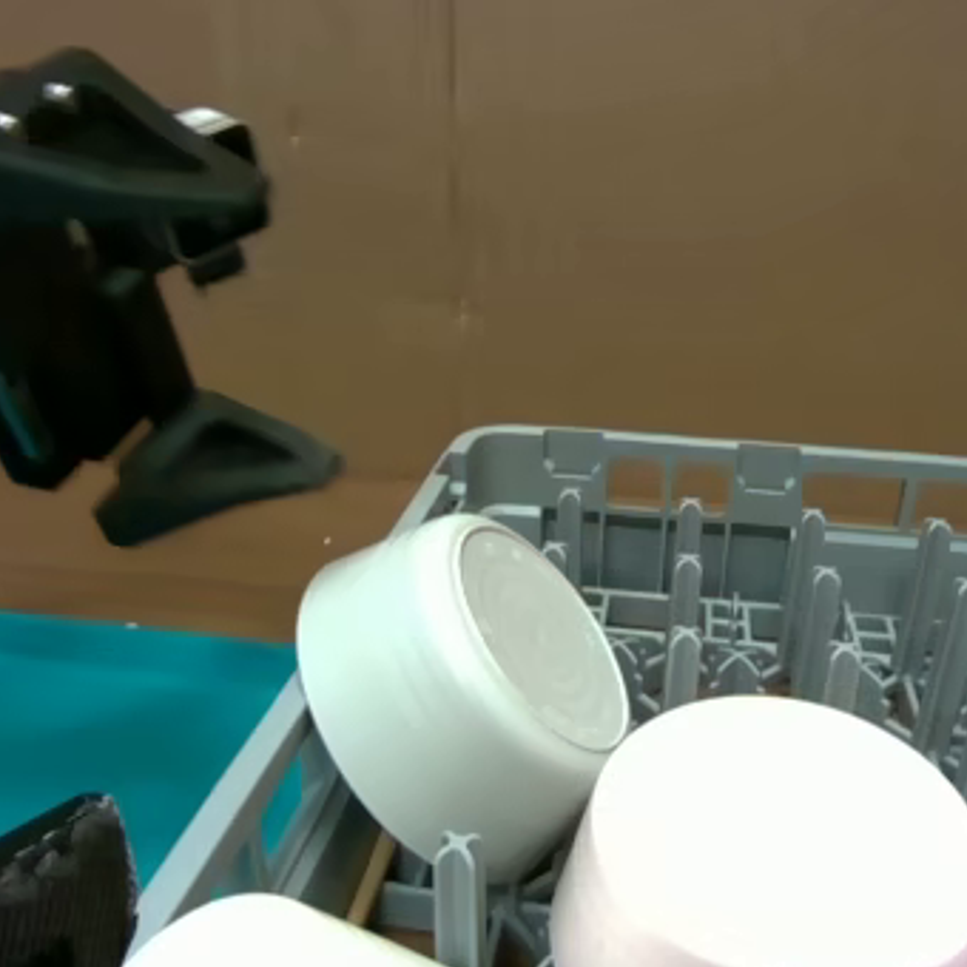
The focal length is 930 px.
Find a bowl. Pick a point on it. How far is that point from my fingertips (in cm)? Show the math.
Where the fingertips would meet: pixel (564, 847), depth ≈ 9.5 cm
Bowl: pixel (465, 684), depth ≈ 23.0 cm
Ahead = object depth - fingertip depth = 23.0 - 9.5 = 13.5 cm
Right of the fingertips ≈ -2.5 cm
Down from the fingertips ≈ 0.9 cm
Straight-line distance = √(ahead² + right² + down²) = √(13.5² + (-2.5)² + 0.9²) = 13.8 cm
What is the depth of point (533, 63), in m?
0.53
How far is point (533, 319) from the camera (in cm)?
59.2
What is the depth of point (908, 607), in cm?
44.3
